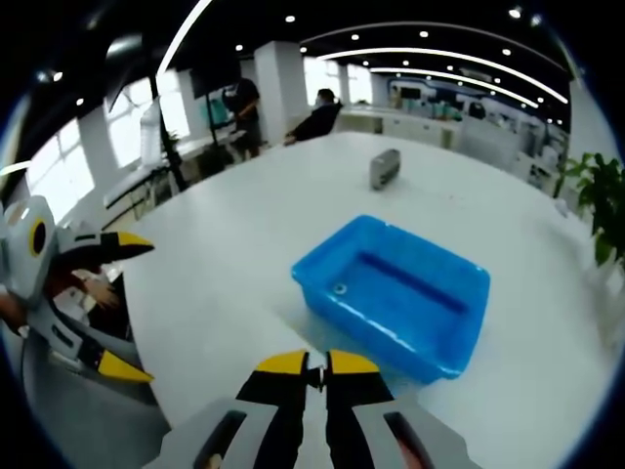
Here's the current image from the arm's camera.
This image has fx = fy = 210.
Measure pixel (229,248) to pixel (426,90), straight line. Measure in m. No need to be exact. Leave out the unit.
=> 4.7
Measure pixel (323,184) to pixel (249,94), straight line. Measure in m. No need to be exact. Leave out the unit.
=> 2.0
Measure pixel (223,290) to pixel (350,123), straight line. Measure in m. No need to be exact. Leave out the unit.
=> 3.4
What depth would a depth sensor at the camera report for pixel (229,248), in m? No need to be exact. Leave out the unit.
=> 0.3
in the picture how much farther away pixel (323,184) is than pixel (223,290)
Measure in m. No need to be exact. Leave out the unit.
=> 0.2
